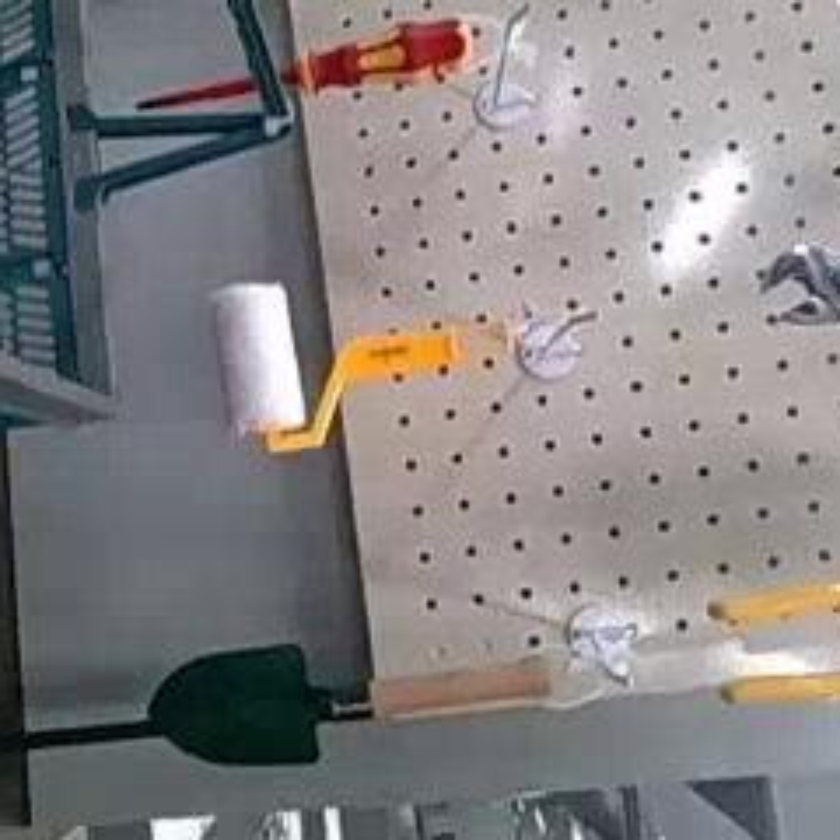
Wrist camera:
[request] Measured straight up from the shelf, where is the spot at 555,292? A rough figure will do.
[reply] 3 cm
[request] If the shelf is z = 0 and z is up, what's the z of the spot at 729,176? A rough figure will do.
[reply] 3 cm
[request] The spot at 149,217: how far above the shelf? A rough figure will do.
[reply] 0 cm
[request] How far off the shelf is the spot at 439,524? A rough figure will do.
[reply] 3 cm
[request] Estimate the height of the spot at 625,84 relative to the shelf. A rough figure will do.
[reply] 3 cm
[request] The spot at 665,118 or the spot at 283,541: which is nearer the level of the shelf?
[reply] the spot at 283,541
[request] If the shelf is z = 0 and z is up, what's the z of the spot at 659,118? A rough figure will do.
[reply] 3 cm
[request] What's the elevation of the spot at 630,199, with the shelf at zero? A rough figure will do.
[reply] 3 cm
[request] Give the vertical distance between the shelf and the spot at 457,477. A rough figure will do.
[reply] 3 cm
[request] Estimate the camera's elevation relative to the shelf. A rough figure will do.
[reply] 52 cm
